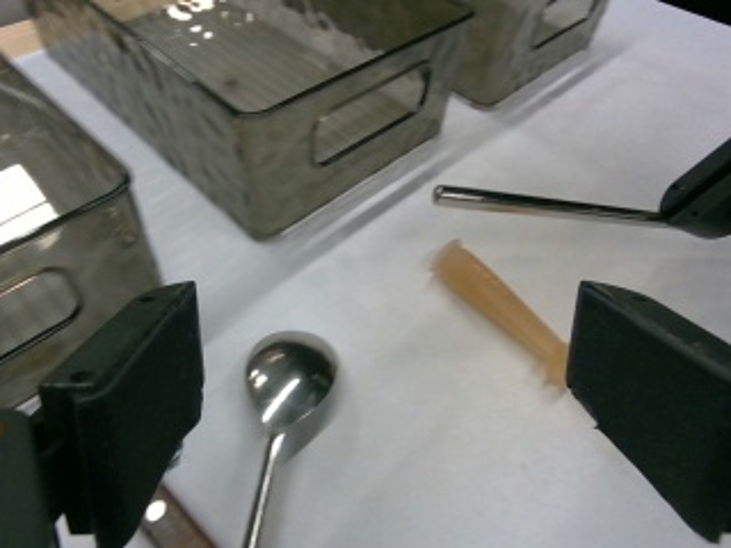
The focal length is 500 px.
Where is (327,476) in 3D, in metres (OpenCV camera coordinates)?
(-0.014, 0.076, 0.185)

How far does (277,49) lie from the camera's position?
0.369m

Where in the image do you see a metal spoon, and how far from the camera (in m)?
[284, 389], 0.195 m

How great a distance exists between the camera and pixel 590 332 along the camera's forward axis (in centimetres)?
9.1

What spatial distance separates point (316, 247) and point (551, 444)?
13.9 cm

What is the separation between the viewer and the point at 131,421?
0.067 meters

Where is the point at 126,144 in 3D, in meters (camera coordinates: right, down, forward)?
(-0.144, -0.078, 0.292)

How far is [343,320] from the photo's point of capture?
0.228 m

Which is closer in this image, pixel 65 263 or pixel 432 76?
pixel 65 263

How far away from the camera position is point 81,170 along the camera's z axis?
0.213m

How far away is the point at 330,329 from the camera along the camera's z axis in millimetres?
225

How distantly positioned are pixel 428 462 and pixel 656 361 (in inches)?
5.15

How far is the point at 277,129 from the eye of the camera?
0.206m

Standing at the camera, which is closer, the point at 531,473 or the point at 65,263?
the point at 65,263

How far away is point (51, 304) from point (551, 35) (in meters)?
0.346

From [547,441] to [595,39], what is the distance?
0.359 meters

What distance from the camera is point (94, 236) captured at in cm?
16.5

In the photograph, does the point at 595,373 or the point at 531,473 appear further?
the point at 531,473
